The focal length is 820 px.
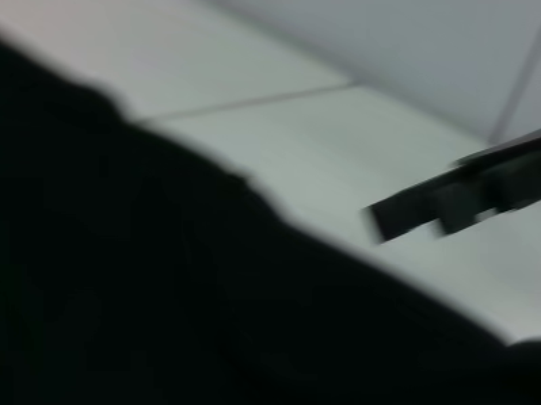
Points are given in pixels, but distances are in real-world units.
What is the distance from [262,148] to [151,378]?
1.042 ft

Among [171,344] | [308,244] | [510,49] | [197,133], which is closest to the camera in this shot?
[171,344]

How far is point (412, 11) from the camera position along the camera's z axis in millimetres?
893

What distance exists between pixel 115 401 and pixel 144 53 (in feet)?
1.557

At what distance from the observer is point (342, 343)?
41.3 centimetres

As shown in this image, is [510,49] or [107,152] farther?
[510,49]

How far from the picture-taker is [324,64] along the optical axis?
93.5cm

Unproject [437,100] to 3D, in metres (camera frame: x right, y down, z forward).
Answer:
(0.184, -0.112, 0.904)

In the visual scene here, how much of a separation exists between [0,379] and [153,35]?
53.6 centimetres

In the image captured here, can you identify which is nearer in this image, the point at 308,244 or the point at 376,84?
the point at 308,244

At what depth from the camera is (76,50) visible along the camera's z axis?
693 mm

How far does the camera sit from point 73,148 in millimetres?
520

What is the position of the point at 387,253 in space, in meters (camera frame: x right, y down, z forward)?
(0.077, 0.034, 0.547)

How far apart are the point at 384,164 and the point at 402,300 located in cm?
25.5

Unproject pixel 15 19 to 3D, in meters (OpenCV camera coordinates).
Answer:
(-0.218, -0.157, 0.712)

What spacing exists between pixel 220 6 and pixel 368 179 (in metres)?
0.432

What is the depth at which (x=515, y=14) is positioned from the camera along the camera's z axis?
2.762 ft

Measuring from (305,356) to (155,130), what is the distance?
247 millimetres

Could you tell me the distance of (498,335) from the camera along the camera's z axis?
0.493m

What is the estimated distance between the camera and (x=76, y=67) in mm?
661

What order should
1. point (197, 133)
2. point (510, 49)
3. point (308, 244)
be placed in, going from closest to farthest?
point (308, 244) < point (197, 133) < point (510, 49)

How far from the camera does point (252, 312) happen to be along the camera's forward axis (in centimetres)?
41.4

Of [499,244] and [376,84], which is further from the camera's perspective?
[376,84]
